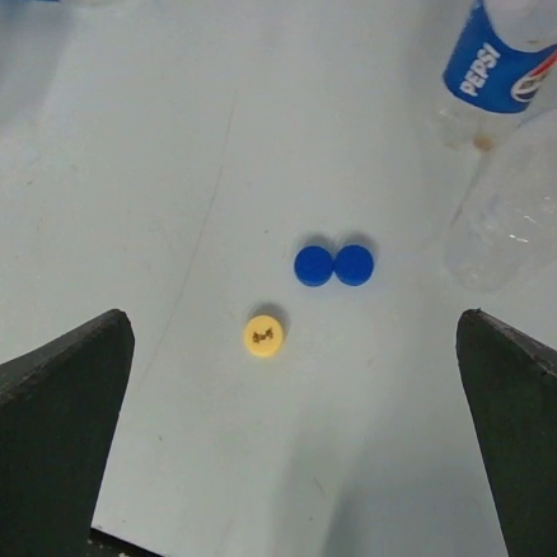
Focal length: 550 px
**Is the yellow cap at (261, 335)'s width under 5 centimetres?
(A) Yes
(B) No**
(A)

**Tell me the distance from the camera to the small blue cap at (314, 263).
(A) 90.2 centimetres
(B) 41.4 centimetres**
(B)

